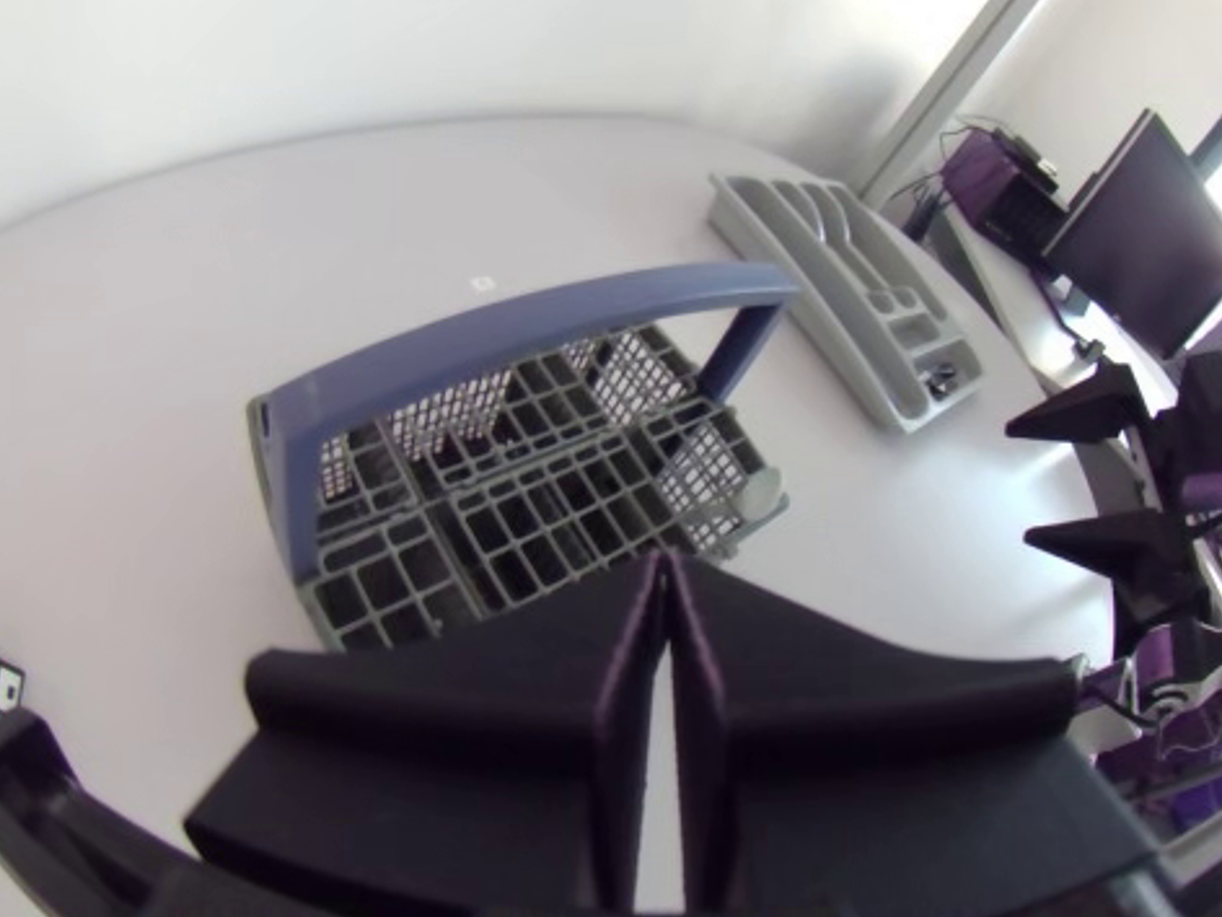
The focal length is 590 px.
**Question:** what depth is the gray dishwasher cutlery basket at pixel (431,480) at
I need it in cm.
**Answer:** About 22.0 cm.

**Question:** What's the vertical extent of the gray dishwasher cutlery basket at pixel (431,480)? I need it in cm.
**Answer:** About 21.7 cm.

